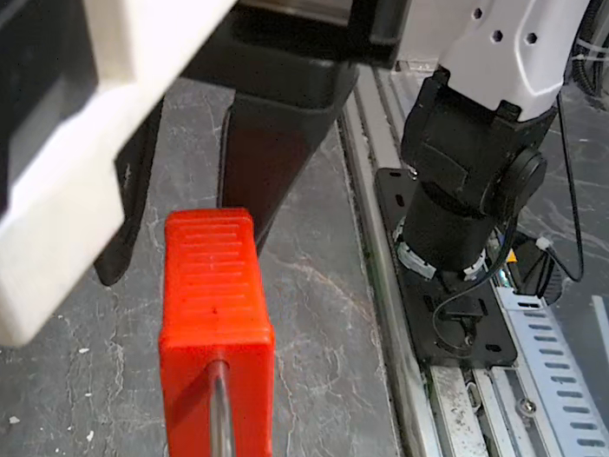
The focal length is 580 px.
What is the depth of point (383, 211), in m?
0.504
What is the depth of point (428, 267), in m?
0.439
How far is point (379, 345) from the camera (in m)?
0.414
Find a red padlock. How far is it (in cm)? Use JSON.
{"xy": [215, 337], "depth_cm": 10.3}
